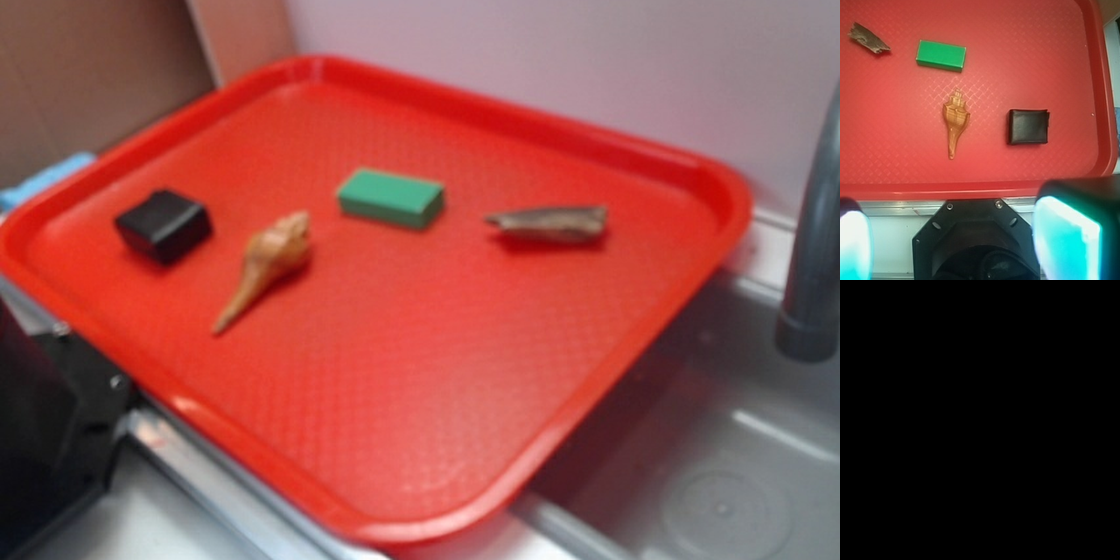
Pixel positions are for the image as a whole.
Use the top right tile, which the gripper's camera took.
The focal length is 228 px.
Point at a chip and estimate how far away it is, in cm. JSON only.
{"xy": [870, 40], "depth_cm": 29.0}
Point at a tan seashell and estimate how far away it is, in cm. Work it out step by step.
Pixel: (956, 123)
Edge pixels: (946, 125), (968, 122)
Apparent size = sqrt((968 - 946)**2 + (125 - 122)**2) = 22 px
Real size ~ 2.7 cm
Distance from the camera = focal length * real size / apparent size = 228 * 2.7 / 22 = 28.0 cm
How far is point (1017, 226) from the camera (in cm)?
26.2
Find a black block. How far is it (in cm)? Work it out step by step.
Pixel: (1028, 126)
Edge pixels: (1008, 127), (1047, 127)
Apparent size = 1047 - 1008 = 39 px
Real size ~ 4.7 cm
Distance from the camera = focal length * real size / apparent size = 228 * 4.7 / 39 = 27.5 cm
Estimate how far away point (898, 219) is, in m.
0.28
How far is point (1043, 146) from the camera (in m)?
0.29
